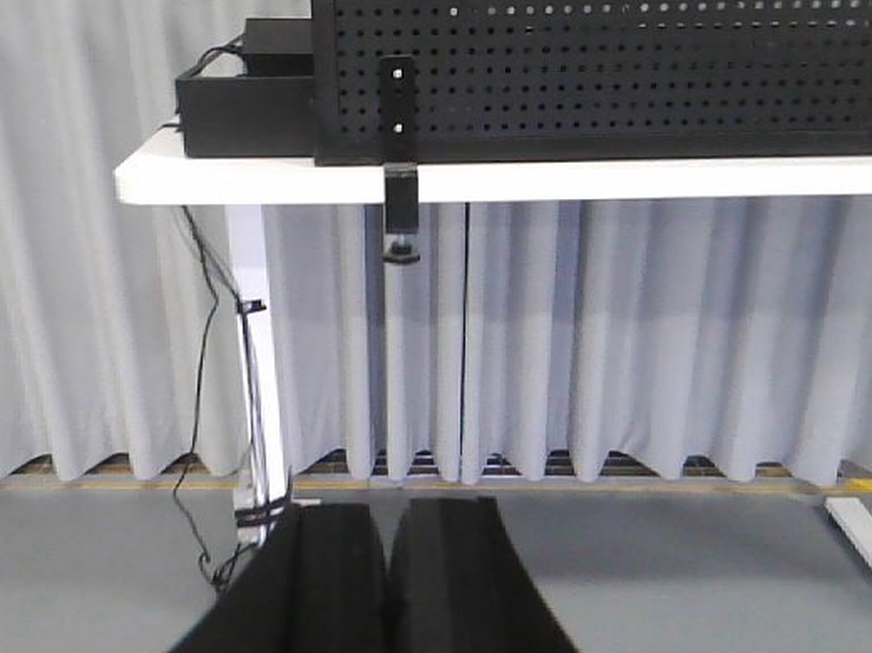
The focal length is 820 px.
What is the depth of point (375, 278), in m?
1.547
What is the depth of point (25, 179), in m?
1.502
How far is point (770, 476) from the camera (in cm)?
173.0
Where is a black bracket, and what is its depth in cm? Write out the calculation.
Position in the image: (397, 69)
Edges: (397, 55), (402, 263)
Apparent span = √((402 − 397)² + (263 − 55)²) = 208 px
Actual span ≈ 18.4 cm
Depth = focal length × actual span / apparent span = 820 × 18.4 / 208 = 72.5 cm
